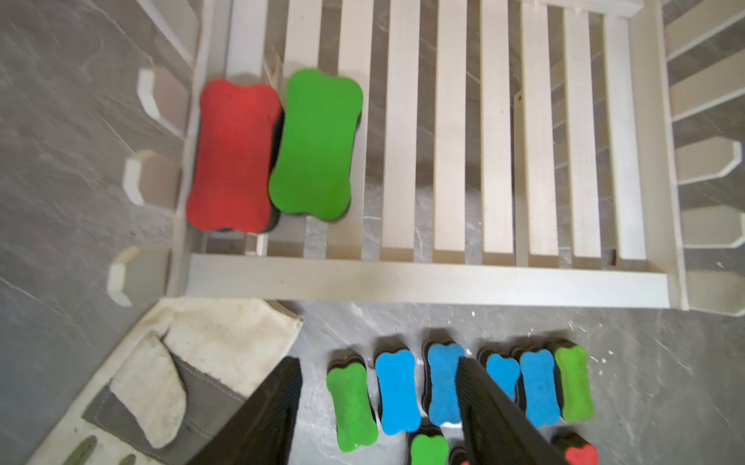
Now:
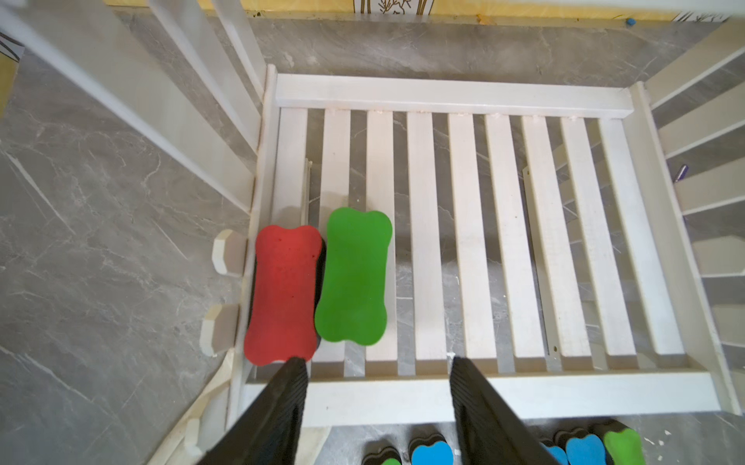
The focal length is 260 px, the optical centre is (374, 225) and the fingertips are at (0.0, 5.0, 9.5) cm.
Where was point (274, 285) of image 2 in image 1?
[222, 146]
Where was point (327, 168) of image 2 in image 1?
[293, 35]
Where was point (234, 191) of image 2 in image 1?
[172, 24]
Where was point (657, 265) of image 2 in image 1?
[636, 174]
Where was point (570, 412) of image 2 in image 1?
[530, 301]
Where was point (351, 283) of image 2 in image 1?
[312, 151]
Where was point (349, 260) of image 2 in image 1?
[311, 125]
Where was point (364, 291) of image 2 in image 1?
[327, 159]
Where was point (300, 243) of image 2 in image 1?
[254, 102]
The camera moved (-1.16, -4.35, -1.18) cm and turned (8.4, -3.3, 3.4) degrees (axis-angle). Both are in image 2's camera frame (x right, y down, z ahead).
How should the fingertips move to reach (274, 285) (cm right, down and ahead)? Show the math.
In image 1: (222, 146)
Lens distortion: small, but non-square pixels can throw off triangulation
Depth ~ 14.2 cm
Right of the camera ~ -5.4 cm
Down from the camera ~ 3.1 cm
From the fingertips = (right, down, depth) - fingertips = (-5.4, 3.1, 14.2) - (0.0, 5.0, 9.5) = (-5.4, -1.9, 4.7) cm
Between the fingers? no
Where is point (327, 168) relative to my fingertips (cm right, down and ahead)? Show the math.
In image 1: (293, 35)
Lens distortion: small
With the camera's turn undone = (293, 35) rotated by (-8.4, 3.3, -3.4) degrees = (306, 95)
Shift in y = 95 - 168 = -73 px
Pixels from centre = 95 - 225 = -130 px
Depth = (focal length * move down - pixels from centre * move ahead) / shift = (260 * (-4.35) - (-130) * (-1.18)) / (-73) = (-1131 - 153.4) / (-73) = -1284.4 / (-73) = 17.6 cm
Right of the camera ~ -3.1 cm
Down from the camera ~ -3.6 cm
From the fingertips = (right, down, depth) - fingertips = (-3.1, -3.6, 17.6) - (0.0, 5.0, 9.5) = (-3.1, -8.6, 8.1) cm
Between the fingers? no
